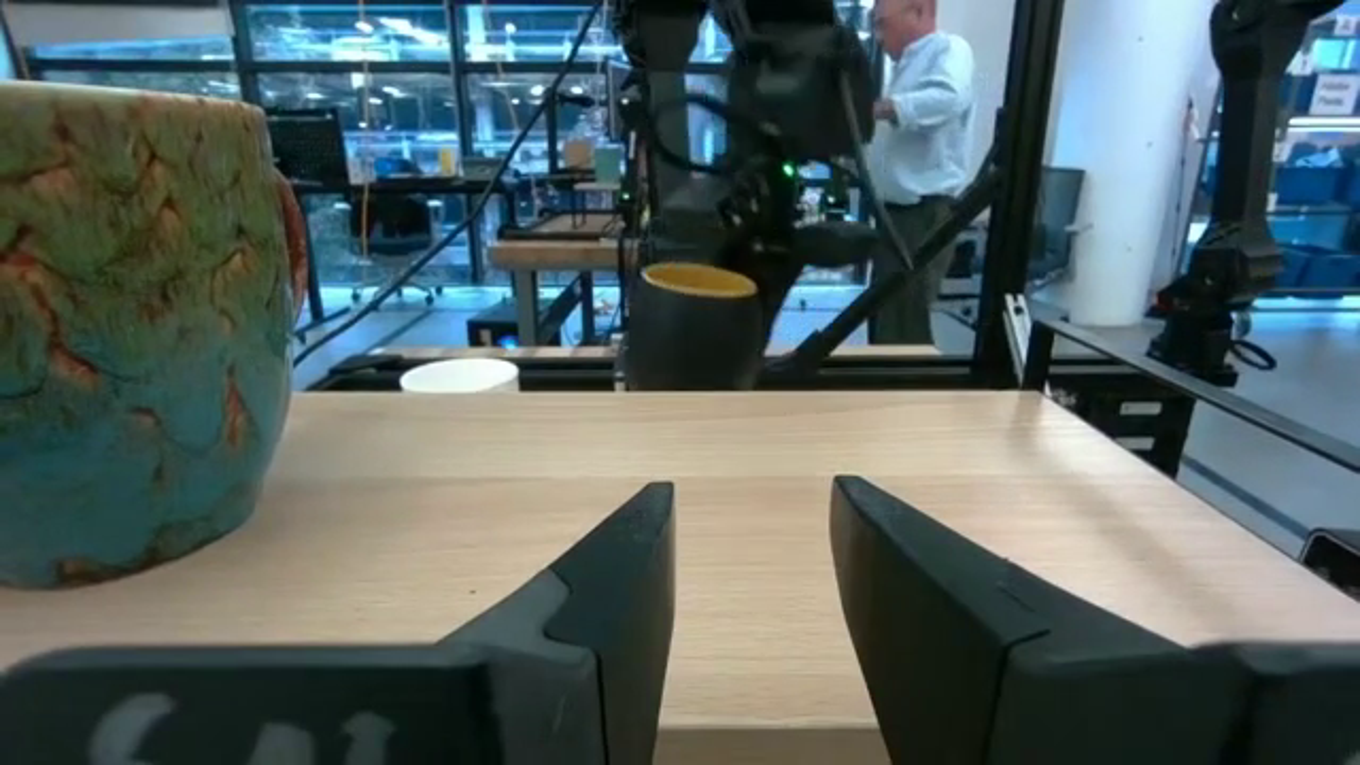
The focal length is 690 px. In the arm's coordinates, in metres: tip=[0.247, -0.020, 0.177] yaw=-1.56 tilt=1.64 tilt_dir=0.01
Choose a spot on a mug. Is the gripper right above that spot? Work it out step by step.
Mug: at (128, 319)
Going straight down, the gripper lands: below the picture
Gap right in the picture ≈ -0.134 m
Gap up in the picture ≈ 0.048 m
Picture right, in the arm's axes = (cos(yaw), sin(yaw)) = (cos(-1.56), sin(-1.56)) = (0.011, -1.000)
Picture up, in the arm's axes = (-sin(yaw), cos(yaw)) = (1.000, 0.011)
Move = gap right × picture right + gap up × picture up = -0.134 × (0.011, -1.000) + 0.048 × (1.000, 0.011) = (0.047, 0.135) m
Goal = tip + move = (0.247, -0.020) + (0.047, 0.135) = (0.294, 0.115) m
Length of the move = √(0.047² + 0.135²) = 0.143 m
Lined up (within 0.02 m)? 0.143 ≥ 0.02, so no
